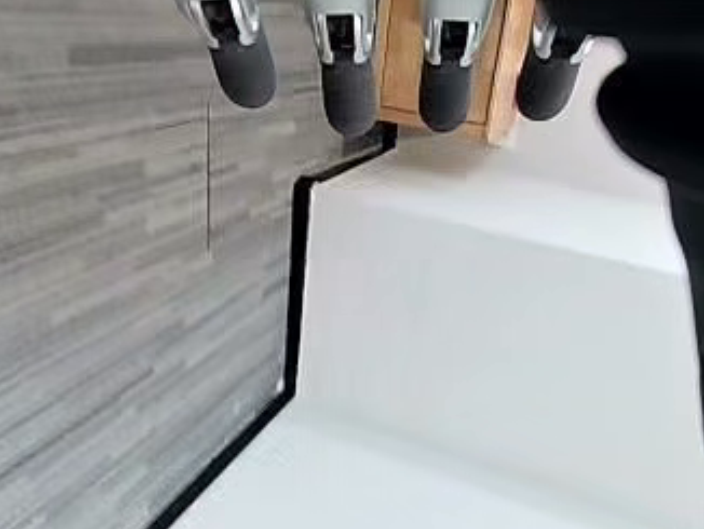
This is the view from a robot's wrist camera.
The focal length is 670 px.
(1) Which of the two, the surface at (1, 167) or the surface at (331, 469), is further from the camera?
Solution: the surface at (331, 469)
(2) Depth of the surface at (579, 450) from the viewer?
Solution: 1.26 m
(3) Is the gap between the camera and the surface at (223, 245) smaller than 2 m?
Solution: yes
